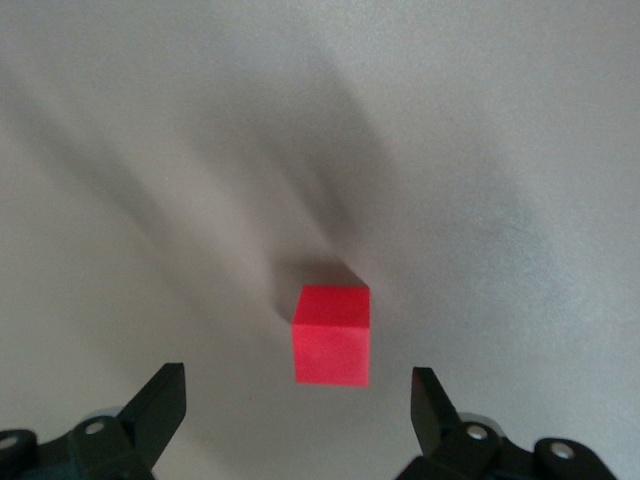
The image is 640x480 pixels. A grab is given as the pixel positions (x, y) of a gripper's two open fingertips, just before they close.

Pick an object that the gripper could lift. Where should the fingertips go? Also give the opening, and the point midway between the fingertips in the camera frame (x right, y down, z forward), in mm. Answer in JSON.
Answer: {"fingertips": [[280, 318], [391, 324]], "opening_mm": 53, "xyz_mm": [6, 37, 185]}

